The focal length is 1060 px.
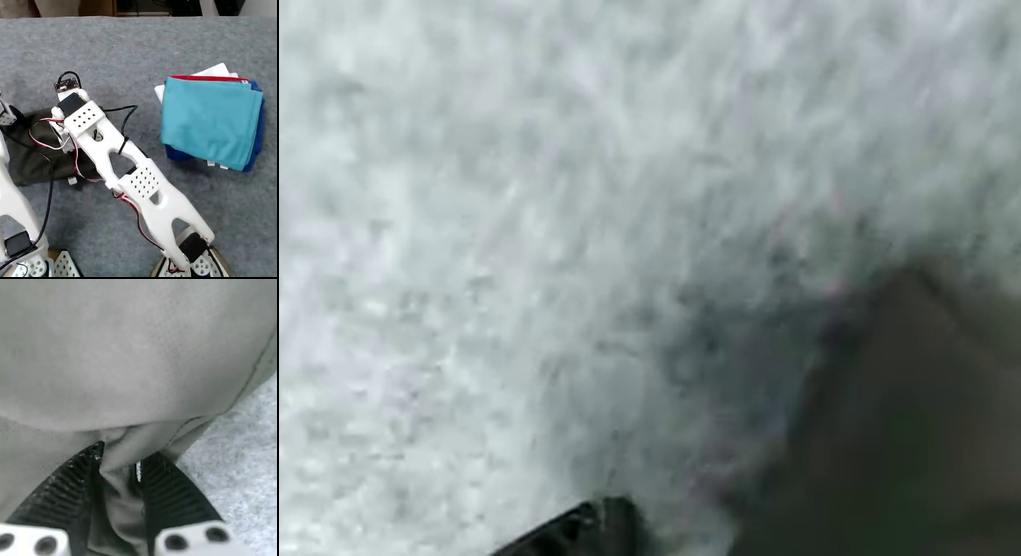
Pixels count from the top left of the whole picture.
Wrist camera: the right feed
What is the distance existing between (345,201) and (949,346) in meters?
0.06

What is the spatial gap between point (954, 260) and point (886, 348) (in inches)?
0.44

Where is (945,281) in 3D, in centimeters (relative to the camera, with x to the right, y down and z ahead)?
(2.9, 0.0, 10.4)

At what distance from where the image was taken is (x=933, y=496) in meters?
0.11

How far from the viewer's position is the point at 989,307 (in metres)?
0.10

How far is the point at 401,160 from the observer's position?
0.10 m

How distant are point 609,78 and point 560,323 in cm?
2.6

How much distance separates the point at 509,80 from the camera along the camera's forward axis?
0.10 m

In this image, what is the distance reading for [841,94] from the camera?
0.315 feet

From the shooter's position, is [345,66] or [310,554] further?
[310,554]

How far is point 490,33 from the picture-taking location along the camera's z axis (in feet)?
0.31

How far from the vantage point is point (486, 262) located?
0.343 feet

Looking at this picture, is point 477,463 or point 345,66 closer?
point 345,66

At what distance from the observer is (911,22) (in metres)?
0.09

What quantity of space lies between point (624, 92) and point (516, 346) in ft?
0.10

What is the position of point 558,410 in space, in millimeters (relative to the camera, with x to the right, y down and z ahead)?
(-10, 14, 113)
